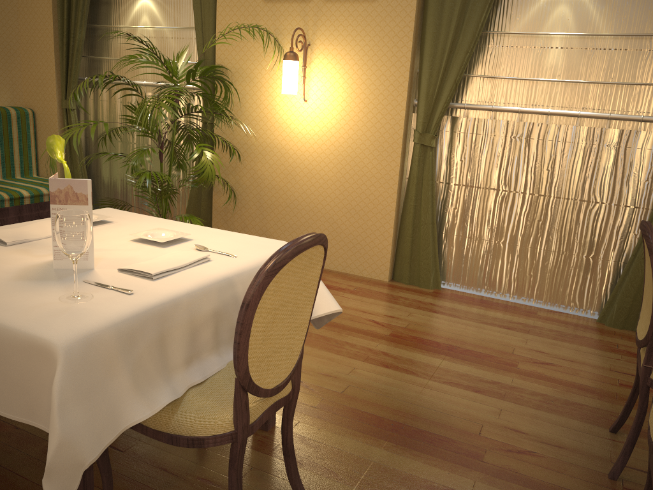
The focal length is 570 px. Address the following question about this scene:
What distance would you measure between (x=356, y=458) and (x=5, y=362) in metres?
1.31

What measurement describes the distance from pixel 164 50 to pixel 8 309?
421 cm

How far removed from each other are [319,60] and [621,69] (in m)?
2.03

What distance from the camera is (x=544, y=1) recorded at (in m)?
3.68

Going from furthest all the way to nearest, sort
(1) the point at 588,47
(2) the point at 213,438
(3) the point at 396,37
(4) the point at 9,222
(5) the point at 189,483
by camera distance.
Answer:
(4) the point at 9,222
(3) the point at 396,37
(1) the point at 588,47
(5) the point at 189,483
(2) the point at 213,438

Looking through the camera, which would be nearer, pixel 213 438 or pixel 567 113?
pixel 213 438

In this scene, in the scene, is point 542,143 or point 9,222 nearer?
point 542,143

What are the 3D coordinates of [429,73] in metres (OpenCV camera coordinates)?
(0.71, -1.18, 3.88)

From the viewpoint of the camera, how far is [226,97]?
400 centimetres

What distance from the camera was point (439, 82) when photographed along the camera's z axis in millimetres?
3869

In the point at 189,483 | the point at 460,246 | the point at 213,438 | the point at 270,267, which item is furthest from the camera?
the point at 460,246

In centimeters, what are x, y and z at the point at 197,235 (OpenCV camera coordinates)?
(-50, -4, 221)

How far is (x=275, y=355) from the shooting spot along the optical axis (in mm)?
1585

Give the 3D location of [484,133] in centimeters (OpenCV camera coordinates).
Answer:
(111, -78, 396)

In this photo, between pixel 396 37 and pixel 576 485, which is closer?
pixel 576 485

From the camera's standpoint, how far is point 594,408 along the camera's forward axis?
2642 millimetres

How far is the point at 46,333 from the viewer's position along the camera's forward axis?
4.15 ft

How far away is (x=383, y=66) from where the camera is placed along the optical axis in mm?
3998

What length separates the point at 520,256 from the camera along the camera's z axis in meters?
4.00

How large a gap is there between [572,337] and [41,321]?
3080 millimetres

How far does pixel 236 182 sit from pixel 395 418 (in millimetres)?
2835

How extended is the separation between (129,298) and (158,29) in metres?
4.23

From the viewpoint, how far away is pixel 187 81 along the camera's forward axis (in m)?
3.97
